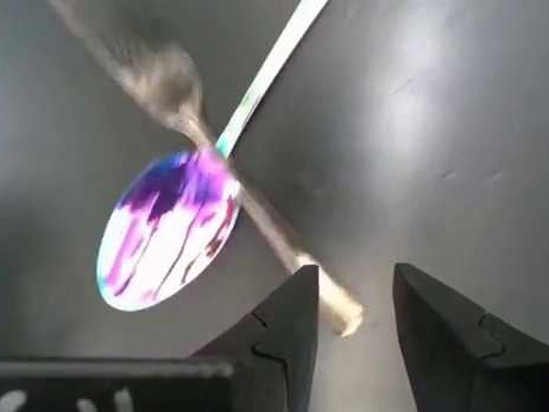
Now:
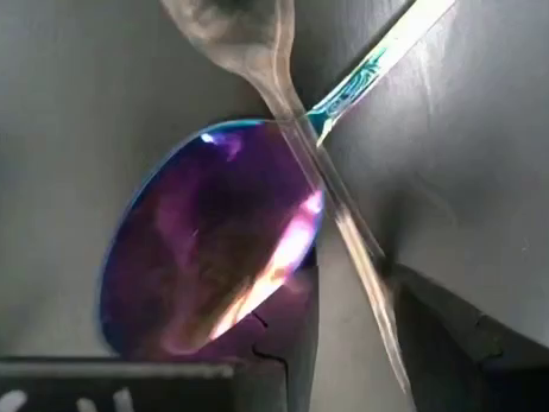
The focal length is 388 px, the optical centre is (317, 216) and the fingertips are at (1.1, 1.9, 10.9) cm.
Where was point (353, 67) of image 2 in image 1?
[241, 104]
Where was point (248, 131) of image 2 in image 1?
[183, 156]
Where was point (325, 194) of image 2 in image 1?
[237, 189]
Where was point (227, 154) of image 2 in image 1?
[170, 175]
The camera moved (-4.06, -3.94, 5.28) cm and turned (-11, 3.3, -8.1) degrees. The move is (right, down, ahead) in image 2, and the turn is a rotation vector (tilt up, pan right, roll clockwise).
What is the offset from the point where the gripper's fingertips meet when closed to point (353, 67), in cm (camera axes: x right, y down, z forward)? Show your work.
In image 1: (241, 104)
Lens distortion: small
With the camera's turn undone = (241, 104) rotated by (11, -3.3, 8.1) degrees = (234, 3)
Disparity in x = 234 - 353 = -119 px
Pixels from centre = 234 - 317 = -83 px
Depth = (focal length * move right - pixels from centre * move ahead) / disparity = (388 * (-4.06) - (-83) * 5.28) / (-119) = (-1575.28 - (-438.24)) / (-119) = -1137.04 / (-119) = 9.6 cm
Right of the camera = (x - centre x) * depth / focal length = (353 - 317) * 9.6 / 388 = 0.9 cm
Down from the camera = (y - centre y) * depth / focal length = (67 - 216) * 9.6 / 388 = -3.7 cm
Offset = (right, down, depth) - fingertips = (0.9, -3.7, 9.6) - (1.1, 1.9, 10.9) = (-0.2, -5.6, -1.3) cm
Would the fingertips close on that exact spot? no
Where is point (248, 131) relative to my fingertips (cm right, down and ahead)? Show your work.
In image 1: (183, 156)
Lens distortion: small
With the camera's turn undone = (183, 156) rotated by (11, -3.3, 8.1) degrees = (165, 52)
Disparity in x = 165 - 248 = -83 px
Pixels from centre = 165 - 317 = -152 px
Depth = (focal length * move right - pixels from centre * move ahead) / disparity = (388 * (-4.06) - (-152) * 5.28) / (-83) = (-1575.28 - (-802.56)) / (-83) = -772.72 / (-83) = 9.3 cm
Right of the camera = (x - centre x) * depth / focal length = (248 - 317) * 9.3 / 388 = -1.7 cm
Down from the camera = (y - centre y) * depth / focal length = (131 - 216) * 9.3 / 388 = -2.0 cm
Offset = (right, down, depth) - fingertips = (-1.7, -2.0, 9.3) - (1.1, 1.9, 10.9) = (-2.8, -3.9, -1.6) cm
Would the fingertips close on that exact spot? no
